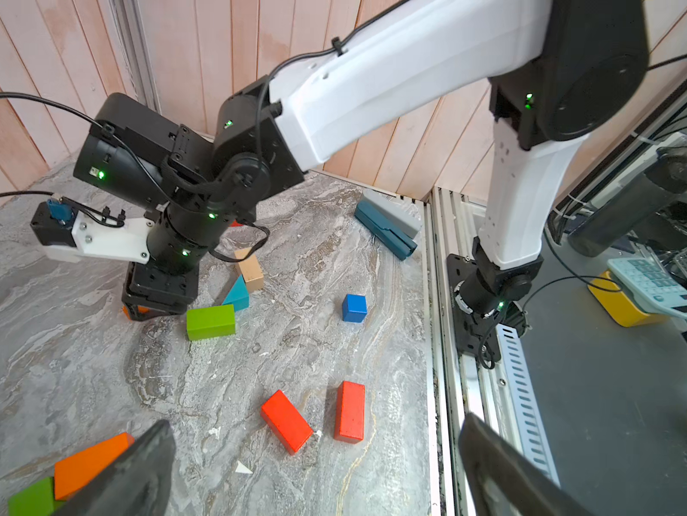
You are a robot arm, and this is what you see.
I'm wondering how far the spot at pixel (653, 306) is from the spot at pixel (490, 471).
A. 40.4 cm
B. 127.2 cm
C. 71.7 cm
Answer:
C.
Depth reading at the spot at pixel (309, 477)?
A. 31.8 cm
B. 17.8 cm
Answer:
A.
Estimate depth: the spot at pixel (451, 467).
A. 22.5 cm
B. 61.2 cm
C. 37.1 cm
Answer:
C.
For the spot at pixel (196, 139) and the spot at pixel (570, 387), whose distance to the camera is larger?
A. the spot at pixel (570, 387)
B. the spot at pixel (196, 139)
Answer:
A.
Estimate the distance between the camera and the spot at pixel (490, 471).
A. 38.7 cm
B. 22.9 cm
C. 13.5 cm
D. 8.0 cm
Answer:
D.
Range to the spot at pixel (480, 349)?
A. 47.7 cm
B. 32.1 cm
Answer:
A.
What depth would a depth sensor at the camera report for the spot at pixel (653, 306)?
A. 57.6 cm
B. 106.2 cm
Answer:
A.
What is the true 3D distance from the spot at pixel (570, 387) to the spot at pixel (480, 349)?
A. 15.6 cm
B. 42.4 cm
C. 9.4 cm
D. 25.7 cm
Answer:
A.
